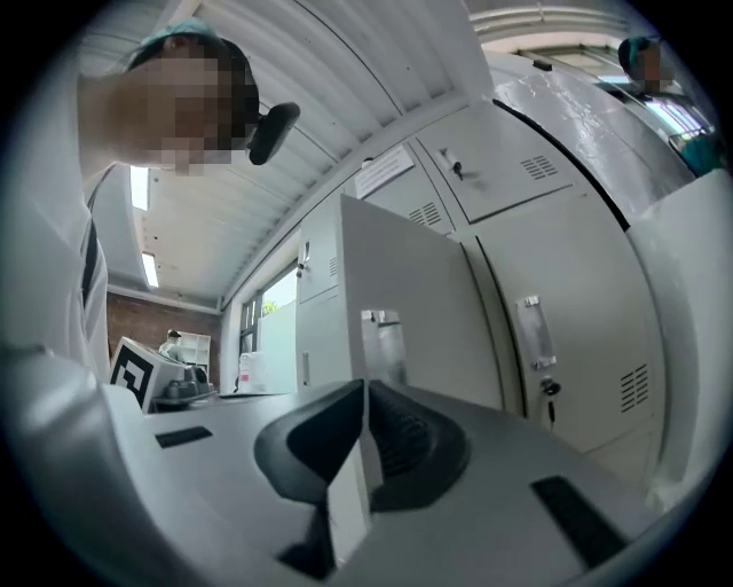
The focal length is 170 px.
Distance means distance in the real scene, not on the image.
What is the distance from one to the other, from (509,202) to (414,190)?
23.8 cm

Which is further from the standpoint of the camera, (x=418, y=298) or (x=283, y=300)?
(x=283, y=300)

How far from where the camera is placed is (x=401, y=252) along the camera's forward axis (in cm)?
19.1

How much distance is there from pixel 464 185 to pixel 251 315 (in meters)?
3.860

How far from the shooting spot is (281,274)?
102.51 inches

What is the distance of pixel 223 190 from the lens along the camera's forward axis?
140.4 centimetres

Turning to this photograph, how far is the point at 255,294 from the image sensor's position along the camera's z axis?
310.1cm

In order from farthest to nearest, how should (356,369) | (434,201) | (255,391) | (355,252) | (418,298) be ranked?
(255,391)
(434,201)
(418,298)
(355,252)
(356,369)

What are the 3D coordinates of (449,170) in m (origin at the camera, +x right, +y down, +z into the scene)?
(0.200, -0.309, 0.356)

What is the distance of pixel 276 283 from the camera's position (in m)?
2.740

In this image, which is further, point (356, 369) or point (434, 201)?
point (434, 201)

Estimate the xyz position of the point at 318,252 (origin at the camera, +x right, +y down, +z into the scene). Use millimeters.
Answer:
(-188, -151, 619)

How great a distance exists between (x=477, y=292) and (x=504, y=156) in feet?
1.128

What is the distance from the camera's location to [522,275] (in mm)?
232

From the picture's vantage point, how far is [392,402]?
0.080 m

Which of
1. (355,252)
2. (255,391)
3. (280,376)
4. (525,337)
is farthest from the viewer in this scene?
(280,376)

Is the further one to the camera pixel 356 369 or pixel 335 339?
pixel 335 339

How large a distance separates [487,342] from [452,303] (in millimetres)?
101

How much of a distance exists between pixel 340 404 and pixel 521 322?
0.288 metres

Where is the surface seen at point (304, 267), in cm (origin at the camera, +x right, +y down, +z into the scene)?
(-25.7, -10.1, 65.1)

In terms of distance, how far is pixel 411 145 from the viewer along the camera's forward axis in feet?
1.513

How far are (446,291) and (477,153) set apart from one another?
0.401m

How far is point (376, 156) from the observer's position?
1.298m
